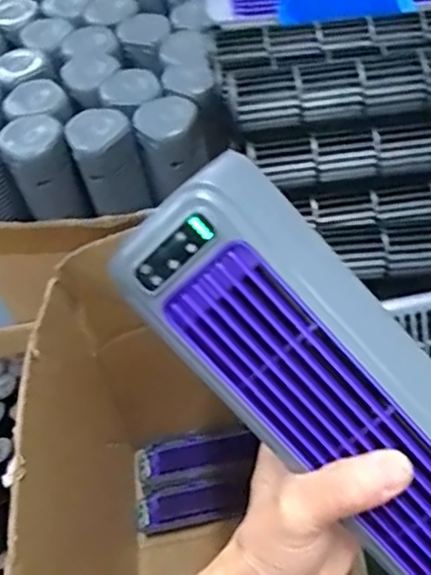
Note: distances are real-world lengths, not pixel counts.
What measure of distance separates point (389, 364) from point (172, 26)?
71.5 cm

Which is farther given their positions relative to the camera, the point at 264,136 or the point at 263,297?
the point at 264,136

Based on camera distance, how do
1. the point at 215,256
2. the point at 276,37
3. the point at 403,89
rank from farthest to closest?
the point at 276,37 > the point at 403,89 > the point at 215,256

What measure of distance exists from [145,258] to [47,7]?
83.1 cm

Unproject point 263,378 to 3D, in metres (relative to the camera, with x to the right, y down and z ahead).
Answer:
(0.021, 0.040, 0.292)

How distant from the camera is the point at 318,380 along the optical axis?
288 mm

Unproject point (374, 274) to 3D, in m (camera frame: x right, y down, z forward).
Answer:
(0.109, -0.009, 0.452)

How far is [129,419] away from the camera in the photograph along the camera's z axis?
117.7cm

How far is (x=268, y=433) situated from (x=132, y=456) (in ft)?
2.810

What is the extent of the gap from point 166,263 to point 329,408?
94 millimetres

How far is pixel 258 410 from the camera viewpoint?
0.298 metres

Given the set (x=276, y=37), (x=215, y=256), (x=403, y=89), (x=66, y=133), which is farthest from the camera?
(x=66, y=133)

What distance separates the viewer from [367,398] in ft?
0.933

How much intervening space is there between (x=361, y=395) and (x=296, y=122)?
23.7 centimetres

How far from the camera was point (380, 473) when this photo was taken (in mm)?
277

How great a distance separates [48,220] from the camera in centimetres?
88.2

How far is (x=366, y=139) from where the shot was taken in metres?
0.460

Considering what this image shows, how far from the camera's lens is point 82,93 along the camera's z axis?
0.859 meters

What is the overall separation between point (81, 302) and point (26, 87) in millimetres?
278

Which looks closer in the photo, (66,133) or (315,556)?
(315,556)

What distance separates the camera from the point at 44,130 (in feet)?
2.642

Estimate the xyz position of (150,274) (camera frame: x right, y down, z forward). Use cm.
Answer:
(-2.7, -0.6, 28.4)
